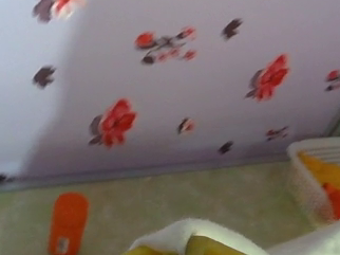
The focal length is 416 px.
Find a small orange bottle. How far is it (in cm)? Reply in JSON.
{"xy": [68, 225], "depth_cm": 60.8}
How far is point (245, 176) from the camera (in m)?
0.936
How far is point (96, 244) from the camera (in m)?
0.700
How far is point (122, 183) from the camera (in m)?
0.821
